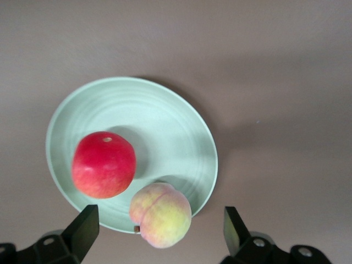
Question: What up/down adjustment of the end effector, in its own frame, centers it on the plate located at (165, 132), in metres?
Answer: 0.045 m up

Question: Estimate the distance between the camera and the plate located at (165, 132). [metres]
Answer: Approximately 0.286 m

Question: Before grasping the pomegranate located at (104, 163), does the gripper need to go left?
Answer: Yes

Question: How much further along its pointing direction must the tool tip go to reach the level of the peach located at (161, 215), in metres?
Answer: Approximately 0.070 m

